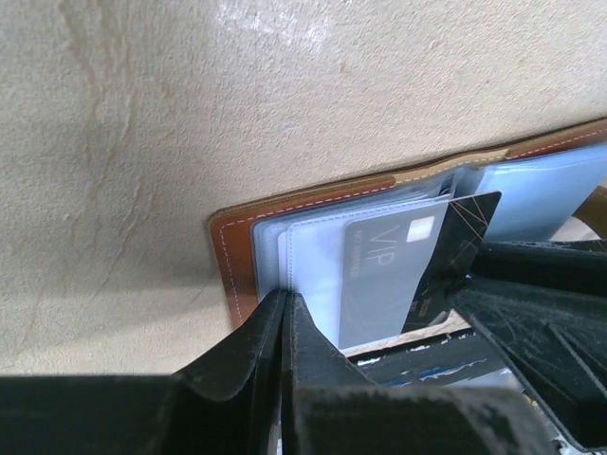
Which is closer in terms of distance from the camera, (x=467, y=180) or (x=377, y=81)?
(x=377, y=81)

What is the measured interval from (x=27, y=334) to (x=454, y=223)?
14.2 centimetres

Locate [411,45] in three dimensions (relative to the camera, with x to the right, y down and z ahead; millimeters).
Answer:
(25, -43, 95)

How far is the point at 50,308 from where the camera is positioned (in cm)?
12.1

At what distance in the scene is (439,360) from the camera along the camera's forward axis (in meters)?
0.329

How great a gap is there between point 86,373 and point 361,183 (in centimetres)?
12.7

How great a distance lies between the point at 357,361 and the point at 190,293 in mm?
159

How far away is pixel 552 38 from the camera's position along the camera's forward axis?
11.0cm

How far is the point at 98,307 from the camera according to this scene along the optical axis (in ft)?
0.421

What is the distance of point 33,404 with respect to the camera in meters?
0.031

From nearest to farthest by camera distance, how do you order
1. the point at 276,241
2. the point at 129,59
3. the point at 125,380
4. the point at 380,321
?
the point at 125,380
the point at 129,59
the point at 276,241
the point at 380,321

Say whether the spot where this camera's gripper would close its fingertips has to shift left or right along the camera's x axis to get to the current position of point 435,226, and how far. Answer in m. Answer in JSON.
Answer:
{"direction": "right", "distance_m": 0.051}

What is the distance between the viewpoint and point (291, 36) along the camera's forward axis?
0.084 meters

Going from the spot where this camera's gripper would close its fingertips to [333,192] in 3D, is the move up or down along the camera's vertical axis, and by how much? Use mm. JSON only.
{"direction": "up", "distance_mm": 36}

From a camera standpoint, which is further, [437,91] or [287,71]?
[437,91]

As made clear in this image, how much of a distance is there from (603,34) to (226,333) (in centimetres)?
16.6

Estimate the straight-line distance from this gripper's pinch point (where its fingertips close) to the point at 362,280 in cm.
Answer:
2.9

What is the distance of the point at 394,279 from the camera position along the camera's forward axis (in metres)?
0.152

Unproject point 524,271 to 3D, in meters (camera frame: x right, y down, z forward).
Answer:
(0.089, 0.018, 0.164)

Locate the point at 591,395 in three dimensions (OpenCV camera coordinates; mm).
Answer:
(109, 64, 152)

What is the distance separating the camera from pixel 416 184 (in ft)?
0.434

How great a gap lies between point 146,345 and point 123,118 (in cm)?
10.2

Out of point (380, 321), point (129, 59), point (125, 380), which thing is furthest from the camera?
point (380, 321)

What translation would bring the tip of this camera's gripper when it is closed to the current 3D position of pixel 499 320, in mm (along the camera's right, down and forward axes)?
(81, 10, 5)

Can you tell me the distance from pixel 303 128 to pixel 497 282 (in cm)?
9.8

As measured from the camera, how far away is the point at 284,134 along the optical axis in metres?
0.102

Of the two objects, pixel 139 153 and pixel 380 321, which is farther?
pixel 380 321
